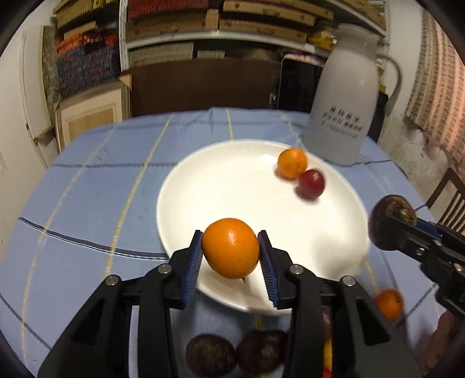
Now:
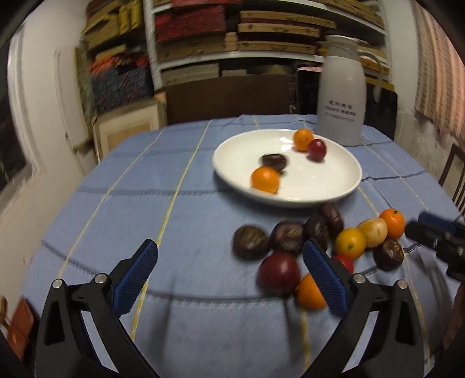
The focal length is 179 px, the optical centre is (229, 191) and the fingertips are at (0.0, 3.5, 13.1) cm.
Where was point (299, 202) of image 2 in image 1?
[276, 311]
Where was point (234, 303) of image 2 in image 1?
out of view
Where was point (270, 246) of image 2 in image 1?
[236, 361]
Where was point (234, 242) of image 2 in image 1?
[188, 360]
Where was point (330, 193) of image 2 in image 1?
[323, 266]
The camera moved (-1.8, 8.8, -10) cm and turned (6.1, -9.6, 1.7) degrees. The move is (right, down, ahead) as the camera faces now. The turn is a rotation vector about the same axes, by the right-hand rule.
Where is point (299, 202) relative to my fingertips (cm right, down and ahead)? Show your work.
Same point in image 1: (276, 311)
Lens distortion: too large to triangulate
Estimated depth ≈ 19.0 cm
Right of the camera ≈ 7.8 cm
Down from the camera ≈ 1.2 cm
Offset = (right, down, depth) - fingertips = (7.8, 1.2, 19.0) - (0.0, 3.5, 13.1) = (7.8, -2.3, 5.9) cm
Between the fingers? no
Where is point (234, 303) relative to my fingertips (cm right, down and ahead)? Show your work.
Same point in image 1: out of view, so can't triangulate
Estimated depth ≈ 14.1 cm
Right of the camera ≈ 0.4 cm
Down from the camera ≈ 10.3 cm
Offset = (right, down, depth) - fingertips = (0.4, 10.3, 14.1) - (0.0, 3.5, 13.1) = (0.4, 6.8, 1.0) cm
Between the fingers? no
